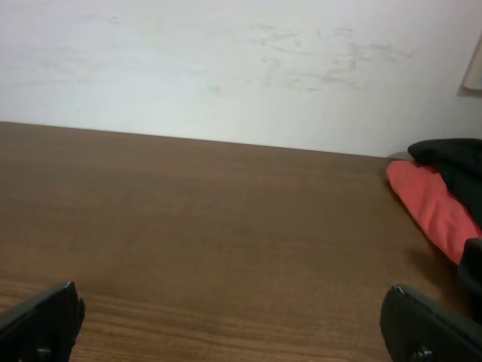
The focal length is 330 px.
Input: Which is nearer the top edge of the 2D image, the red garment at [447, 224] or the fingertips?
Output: the red garment at [447, 224]
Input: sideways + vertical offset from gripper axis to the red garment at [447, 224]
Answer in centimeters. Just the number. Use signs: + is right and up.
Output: 26.5, -14.4
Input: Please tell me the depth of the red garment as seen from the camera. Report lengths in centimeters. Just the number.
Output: 39.9
